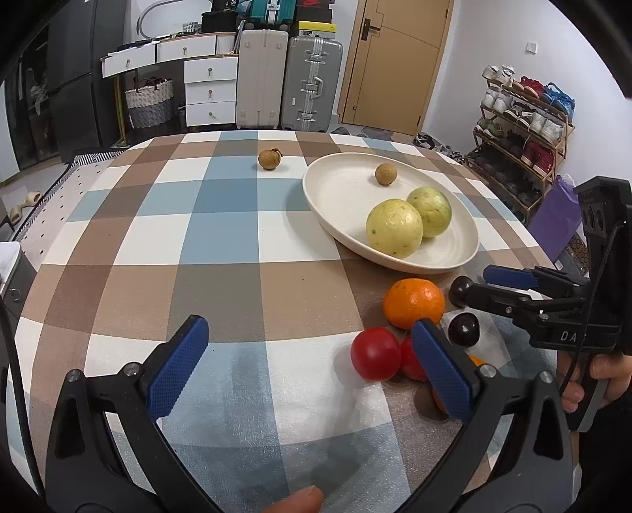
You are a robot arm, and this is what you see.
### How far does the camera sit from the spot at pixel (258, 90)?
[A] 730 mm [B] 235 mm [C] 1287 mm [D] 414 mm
[C] 1287 mm

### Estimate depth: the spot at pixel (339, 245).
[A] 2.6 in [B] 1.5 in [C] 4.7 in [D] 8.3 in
[D] 8.3 in

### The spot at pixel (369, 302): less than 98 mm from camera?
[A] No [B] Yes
[A] No

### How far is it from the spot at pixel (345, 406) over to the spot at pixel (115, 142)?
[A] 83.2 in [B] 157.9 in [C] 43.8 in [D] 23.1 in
[A] 83.2 in

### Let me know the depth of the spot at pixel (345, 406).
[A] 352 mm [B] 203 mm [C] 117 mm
[C] 117 mm

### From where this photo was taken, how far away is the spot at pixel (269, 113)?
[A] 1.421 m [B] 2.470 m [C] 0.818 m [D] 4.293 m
[A] 1.421 m

